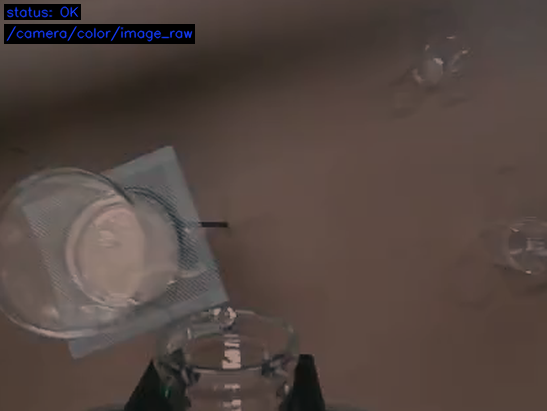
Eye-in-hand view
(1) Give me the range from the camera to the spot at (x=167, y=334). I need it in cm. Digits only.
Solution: 14.8
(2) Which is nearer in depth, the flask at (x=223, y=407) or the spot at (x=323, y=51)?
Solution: flask at (x=223, y=407)
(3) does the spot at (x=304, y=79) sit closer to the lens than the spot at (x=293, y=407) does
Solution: Nope
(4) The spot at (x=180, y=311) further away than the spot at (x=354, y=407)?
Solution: Nope
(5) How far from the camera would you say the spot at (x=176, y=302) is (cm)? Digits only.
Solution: 38.7
